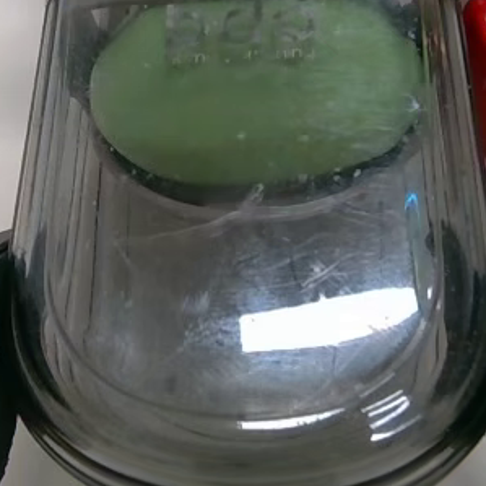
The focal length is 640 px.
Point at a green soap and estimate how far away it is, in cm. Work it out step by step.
Pixel: (272, 90)
Edge pixels: (90, 104), (423, 77)
Size in the image = sqrt((423 - 90)^2 + (104 - 77)^2) = 334 px
Real size ≈ 4.6 cm
Distance from the camera = focal length * real size / size in the image = 640 * 4.6 / 334 = 8.8 cm
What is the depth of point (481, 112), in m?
0.097
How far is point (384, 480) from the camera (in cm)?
7.1
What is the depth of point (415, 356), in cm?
7.4
